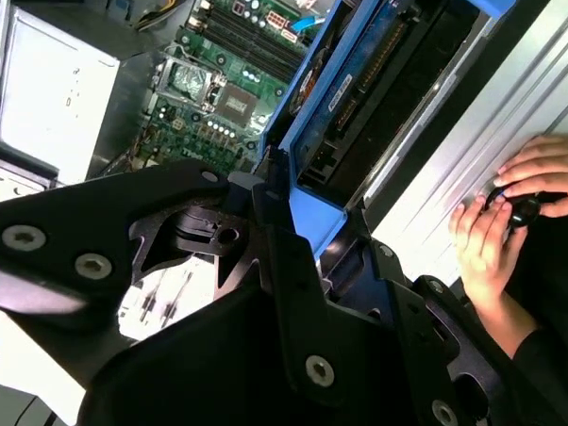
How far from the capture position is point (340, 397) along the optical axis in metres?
0.064

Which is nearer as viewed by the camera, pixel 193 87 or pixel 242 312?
pixel 242 312

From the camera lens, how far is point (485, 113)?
1.534ft

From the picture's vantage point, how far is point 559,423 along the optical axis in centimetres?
8.5

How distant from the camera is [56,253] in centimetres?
6.5

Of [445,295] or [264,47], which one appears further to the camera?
[264,47]

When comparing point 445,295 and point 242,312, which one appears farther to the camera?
point 445,295

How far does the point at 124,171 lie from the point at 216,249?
1.307 ft

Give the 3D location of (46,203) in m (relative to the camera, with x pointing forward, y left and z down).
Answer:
(0.074, 0.047, -0.002)

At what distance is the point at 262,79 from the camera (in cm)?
43.1

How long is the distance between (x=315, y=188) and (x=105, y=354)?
9.5 centimetres

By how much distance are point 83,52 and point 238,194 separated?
0.255 meters

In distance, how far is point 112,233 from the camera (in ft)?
0.244

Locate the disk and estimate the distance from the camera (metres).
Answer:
(360, 95), 0.130 metres

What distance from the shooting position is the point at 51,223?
7.0 cm

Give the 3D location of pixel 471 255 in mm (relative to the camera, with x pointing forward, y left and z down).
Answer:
(511, -259, 59)

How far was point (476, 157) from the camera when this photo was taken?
1.630 feet

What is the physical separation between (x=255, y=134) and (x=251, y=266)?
384mm
